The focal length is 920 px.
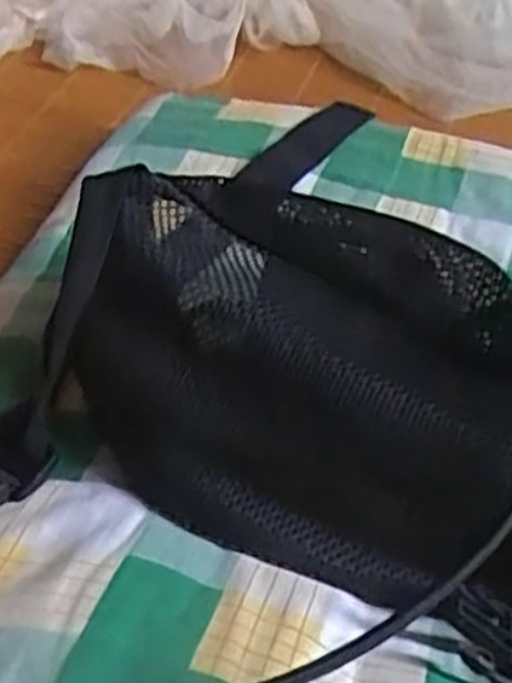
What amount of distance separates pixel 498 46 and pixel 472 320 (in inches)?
18.19

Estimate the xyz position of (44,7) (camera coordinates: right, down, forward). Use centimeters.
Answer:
(-19.8, -31.1, 86.2)

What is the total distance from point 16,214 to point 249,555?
389 mm

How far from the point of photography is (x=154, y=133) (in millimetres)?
608

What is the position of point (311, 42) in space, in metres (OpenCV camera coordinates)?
(0.050, -0.275, 0.873)

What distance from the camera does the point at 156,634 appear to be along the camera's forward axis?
32.0cm

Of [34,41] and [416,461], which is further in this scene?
[34,41]

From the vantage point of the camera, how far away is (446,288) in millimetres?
393

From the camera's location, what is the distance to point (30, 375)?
443mm

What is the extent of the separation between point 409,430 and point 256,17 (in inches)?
24.55

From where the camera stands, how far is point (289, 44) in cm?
88.2

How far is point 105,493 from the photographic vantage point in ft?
1.283

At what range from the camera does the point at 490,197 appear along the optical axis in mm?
570

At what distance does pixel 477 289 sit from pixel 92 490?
0.602 feet

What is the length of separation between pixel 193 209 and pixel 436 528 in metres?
0.178

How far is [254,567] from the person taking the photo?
0.363 m

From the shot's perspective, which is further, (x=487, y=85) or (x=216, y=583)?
(x=487, y=85)

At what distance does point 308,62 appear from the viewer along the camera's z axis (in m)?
0.865

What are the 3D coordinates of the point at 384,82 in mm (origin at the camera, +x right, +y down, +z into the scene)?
(107, -219, 804)

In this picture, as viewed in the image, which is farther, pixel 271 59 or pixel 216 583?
pixel 271 59

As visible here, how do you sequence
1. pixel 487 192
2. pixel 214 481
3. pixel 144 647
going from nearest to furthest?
pixel 144 647, pixel 214 481, pixel 487 192

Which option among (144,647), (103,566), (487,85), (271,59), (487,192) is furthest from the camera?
(271,59)

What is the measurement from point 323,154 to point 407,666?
1.140 ft
